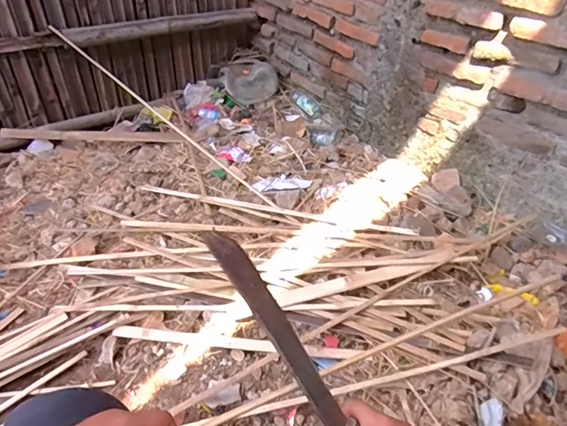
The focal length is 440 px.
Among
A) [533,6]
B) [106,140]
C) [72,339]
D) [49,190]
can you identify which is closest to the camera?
[72,339]

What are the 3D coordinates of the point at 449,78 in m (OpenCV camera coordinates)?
(0.495, -0.401, 1.307)

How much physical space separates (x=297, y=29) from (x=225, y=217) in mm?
864

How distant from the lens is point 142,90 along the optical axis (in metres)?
1.709

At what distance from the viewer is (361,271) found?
1051 mm

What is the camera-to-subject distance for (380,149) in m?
1.541

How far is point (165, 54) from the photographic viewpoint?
1.683 m

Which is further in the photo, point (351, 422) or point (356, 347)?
point (356, 347)

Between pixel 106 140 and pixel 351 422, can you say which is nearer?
pixel 351 422

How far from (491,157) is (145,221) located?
3.374ft

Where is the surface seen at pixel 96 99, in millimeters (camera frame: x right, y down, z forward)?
(-685, -415, 1601)

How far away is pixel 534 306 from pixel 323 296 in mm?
495

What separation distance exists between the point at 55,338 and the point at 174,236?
0.382m

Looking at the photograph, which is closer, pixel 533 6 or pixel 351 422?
pixel 351 422

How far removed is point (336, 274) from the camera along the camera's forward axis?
1.057m

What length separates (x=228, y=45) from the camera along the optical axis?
6.075 ft

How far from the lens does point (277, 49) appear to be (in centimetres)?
183.5

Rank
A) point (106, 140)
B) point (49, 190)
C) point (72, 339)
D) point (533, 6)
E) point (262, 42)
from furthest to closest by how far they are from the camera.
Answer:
point (262, 42) > point (106, 140) > point (49, 190) > point (533, 6) > point (72, 339)

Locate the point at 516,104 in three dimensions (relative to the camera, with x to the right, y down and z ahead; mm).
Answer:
(651, -304, 1224)

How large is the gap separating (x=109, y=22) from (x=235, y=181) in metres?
0.710

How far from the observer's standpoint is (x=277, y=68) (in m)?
1.851

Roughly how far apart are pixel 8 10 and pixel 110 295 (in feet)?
3.102

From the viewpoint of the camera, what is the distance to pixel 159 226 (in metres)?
1.235
